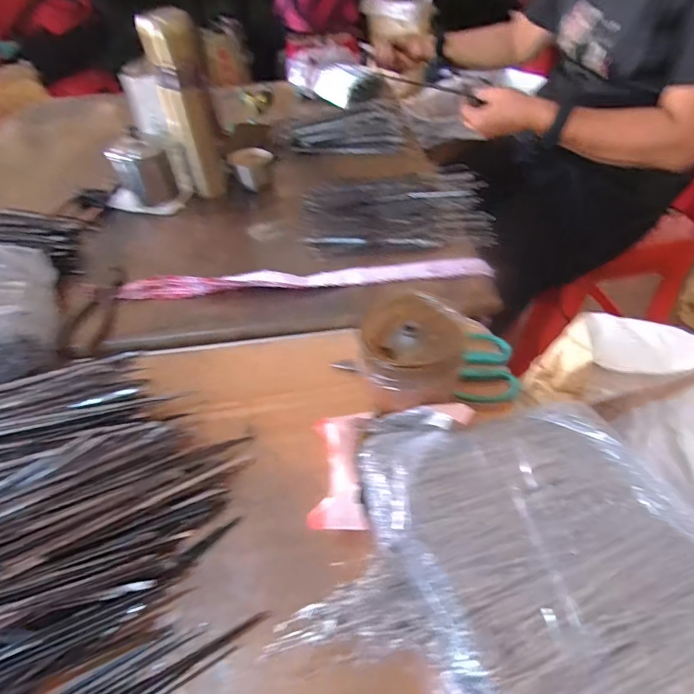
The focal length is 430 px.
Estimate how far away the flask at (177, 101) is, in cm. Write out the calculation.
Edges: (160, 8), (219, 197)
Actual size across the line of sight ≈ 29.9 cm
Size in the image = √((219 - 160)² + (197 - 8)²) = 198 px
Depth = focal length × actual size / size in the image = 430 × 29.9 / 198 = 64.9 cm
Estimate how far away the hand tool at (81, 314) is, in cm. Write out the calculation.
Edges: (123, 268), (64, 360)
Actual size across the line of sight ≈ 13.2 cm
Size in the image = √((123 - 64)² + (360 - 268)²) = 109 px
Depth = focal length × actual size / size in the image = 430 × 13.2 / 109 = 52.1 cm
